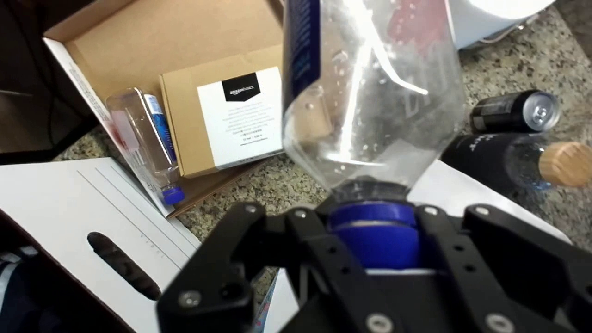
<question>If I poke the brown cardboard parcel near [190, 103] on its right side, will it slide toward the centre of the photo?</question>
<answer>no</answer>
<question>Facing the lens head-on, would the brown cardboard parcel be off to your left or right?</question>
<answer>right</answer>
